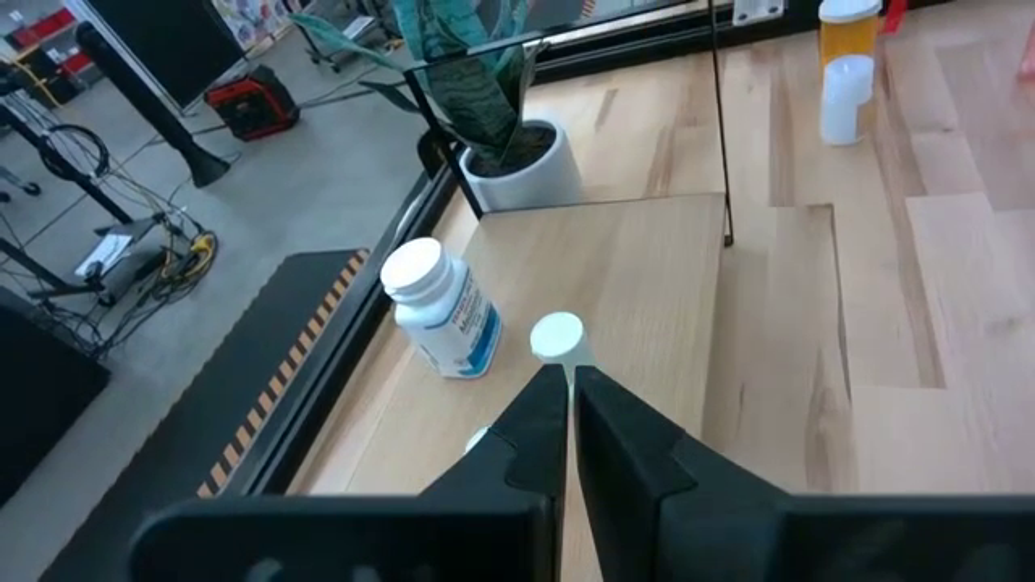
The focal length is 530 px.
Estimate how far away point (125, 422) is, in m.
2.053
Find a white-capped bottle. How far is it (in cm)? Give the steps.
Location: (447, 317)
Opposite edges: (402, 245), (483, 374)
Size in the image = sqrt((483 - 402)^2 + (374 - 245)^2) = 152 px
True size ≈ 9.4 cm
Depth = focal length * true size / size in the image = 530 * 9.4 / 152 = 32.8 cm
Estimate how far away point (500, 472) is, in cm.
6.2
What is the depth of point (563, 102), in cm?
63.4
